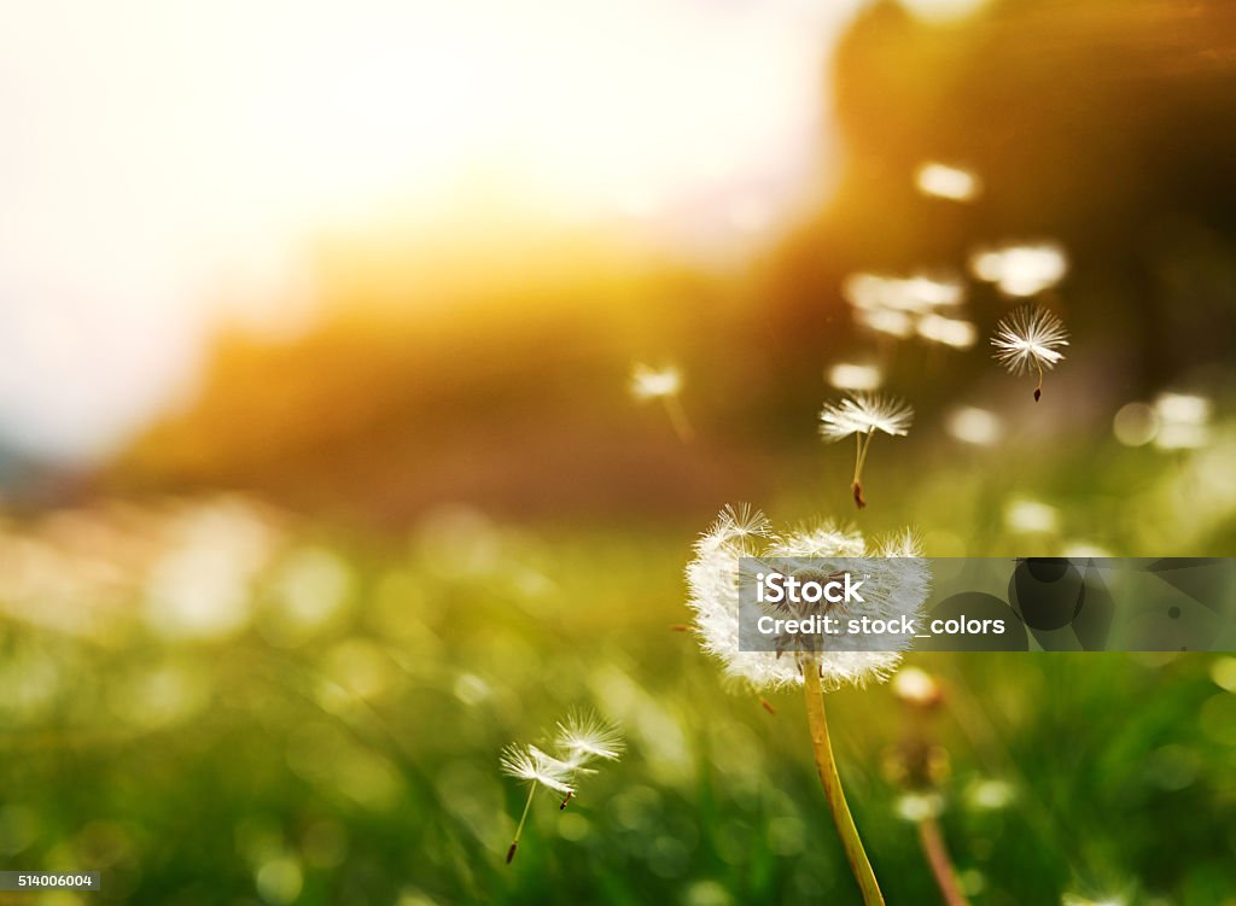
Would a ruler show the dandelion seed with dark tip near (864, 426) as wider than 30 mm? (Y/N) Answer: N
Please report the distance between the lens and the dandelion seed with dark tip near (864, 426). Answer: About 262 mm
